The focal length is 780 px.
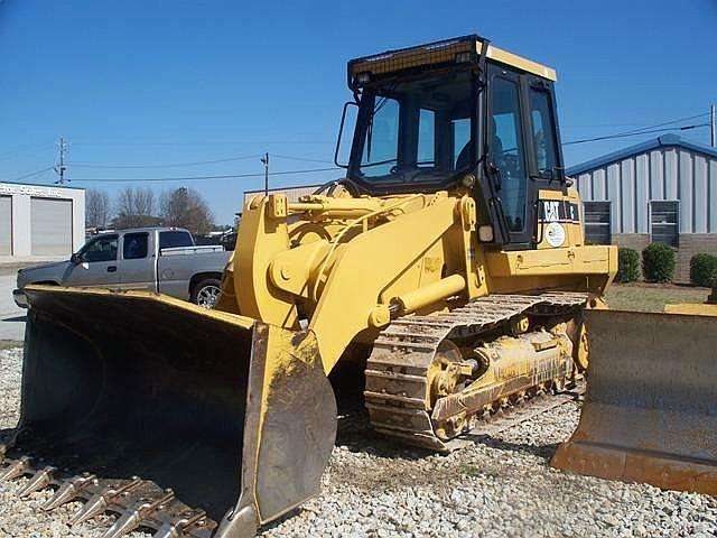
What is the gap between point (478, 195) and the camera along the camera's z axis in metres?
6.50

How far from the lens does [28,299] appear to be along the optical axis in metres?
5.70

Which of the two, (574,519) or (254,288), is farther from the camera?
(254,288)

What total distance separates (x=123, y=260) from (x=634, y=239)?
14.2 m

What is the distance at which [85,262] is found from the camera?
15.3 metres

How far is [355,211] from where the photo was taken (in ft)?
21.0

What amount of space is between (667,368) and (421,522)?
82.6 inches

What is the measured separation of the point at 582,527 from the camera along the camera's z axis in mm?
4215

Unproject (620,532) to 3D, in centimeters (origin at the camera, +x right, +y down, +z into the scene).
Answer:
(138, 140, 414)

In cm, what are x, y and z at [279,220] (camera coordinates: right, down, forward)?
(-57, -35, 561)

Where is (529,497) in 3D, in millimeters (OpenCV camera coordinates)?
(1020, 1361, 4668)

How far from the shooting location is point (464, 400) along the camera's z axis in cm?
562

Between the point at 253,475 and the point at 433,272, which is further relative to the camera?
the point at 433,272

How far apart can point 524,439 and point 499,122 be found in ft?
8.99

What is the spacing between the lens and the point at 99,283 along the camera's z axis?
1488cm

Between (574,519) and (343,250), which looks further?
(343,250)

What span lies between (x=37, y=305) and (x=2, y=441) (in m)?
1.08

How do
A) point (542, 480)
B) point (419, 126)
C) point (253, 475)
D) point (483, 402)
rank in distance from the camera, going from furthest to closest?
point (419, 126) → point (483, 402) → point (542, 480) → point (253, 475)

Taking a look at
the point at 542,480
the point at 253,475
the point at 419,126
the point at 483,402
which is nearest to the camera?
the point at 253,475

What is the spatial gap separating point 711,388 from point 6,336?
11617mm

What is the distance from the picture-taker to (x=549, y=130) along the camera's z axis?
768 centimetres

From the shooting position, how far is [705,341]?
202 inches

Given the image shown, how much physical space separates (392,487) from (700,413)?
2.06 meters
